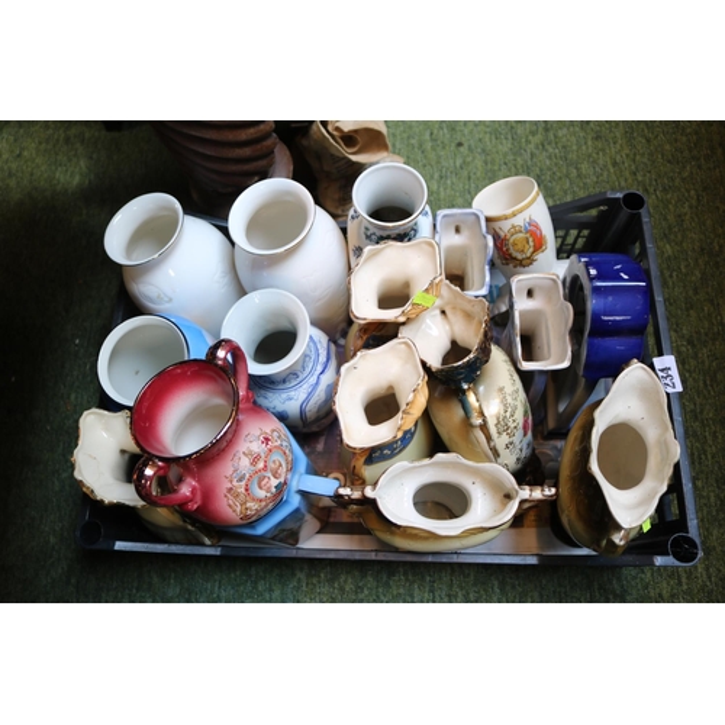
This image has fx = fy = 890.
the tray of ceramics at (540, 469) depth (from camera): 34 inches
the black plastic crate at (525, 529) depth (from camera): 35 inches
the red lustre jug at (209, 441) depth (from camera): 28 inches
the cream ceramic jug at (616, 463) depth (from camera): 32 inches
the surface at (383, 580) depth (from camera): 38 inches
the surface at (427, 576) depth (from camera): 38 inches
